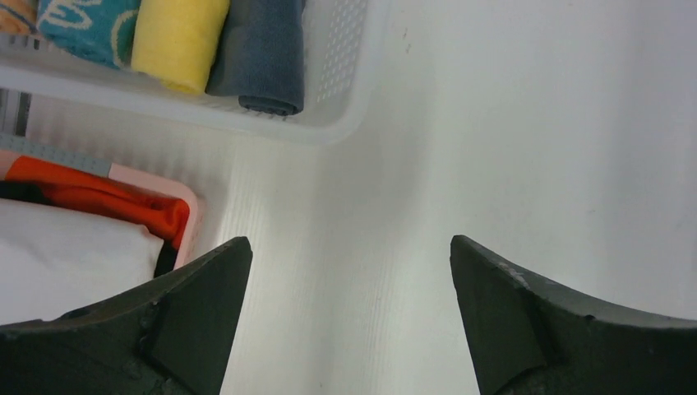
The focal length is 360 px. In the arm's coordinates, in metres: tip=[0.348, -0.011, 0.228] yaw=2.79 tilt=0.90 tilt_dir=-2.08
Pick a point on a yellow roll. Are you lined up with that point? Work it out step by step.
Yellow roll: at (177, 42)
Where the gripper would land if it went straight down: (309, 218)
Offset right in the image ≈ -0.107 m
Offset up in the image ≈ 0.142 m
Image right, in the arm's axes = (cos(yaw), sin(yaw)) = (cos(2.79), sin(2.79)) = (-0.939, 0.344)
Image up, in the arm's axes = (-sin(yaw), cos(yaw)) = (-0.344, -0.939)
Move = offset right × image right + offset up × image up = -0.107 × (-0.939, 0.344) + 0.142 × (-0.344, -0.939) = (0.052, -0.170) m
Target = tip + move = (0.348, -0.011) + (0.052, -0.170) = (0.400, -0.181) m
Distance to move = √(0.052² + (-0.170)²) = 0.178 m
Lined up (within 0.02 m)? 0.178 ≥ 0.02, so no
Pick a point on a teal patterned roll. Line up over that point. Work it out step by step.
Teal patterned roll: at (87, 29)
Where the gripper would land if it went straight down: (309, 218)
Offset right in the image ≈ -0.169 m
Offset up in the image ≈ 0.146 m
Image right, in the arm's axes = (cos(yaw), sin(yaw)) = (cos(2.79), sin(2.79)) = (-0.939, 0.344)
Image up, in the arm's axes = (-sin(yaw), cos(yaw)) = (-0.344, -0.939)
Move = offset right × image right + offset up × image up = -0.169 × (-0.939, 0.344) + 0.146 × (-0.344, -0.939) = (0.108, -0.195) m
Target = tip + move = (0.348, -0.011) + (0.108, -0.195) = (0.456, -0.206) m
Distance to move = √(0.108² + (-0.195)²) = 0.223 m
Lined up to begin with (within 0.02 m)? 0.223 ≥ 0.02, so no
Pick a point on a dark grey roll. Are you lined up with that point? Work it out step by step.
Dark grey roll: at (263, 57)
Where the gripper would land if it went straight down: (309, 218)
Offset right in the image ≈ -0.042 m
Offset up in the image ≈ 0.132 m
Image right, in the arm's axes = (cos(yaw), sin(yaw)) = (cos(2.79), sin(2.79)) = (-0.939, 0.344)
Image up, in the arm's axes = (-sin(yaw), cos(yaw)) = (-0.344, -0.939)
Move = offset right × image right + offset up × image up = -0.042 × (-0.939, 0.344) + 0.132 × (-0.344, -0.939) = (-0.006, -0.138) m
Target = tip + move = (0.348, -0.011) + (-0.006, -0.138) = (0.342, -0.149) m
Distance to move = √((-0.006)² + (-0.138)²) = 0.138 m
Lined up (within 0.02 m)? 0.138 ≥ 0.02, so no
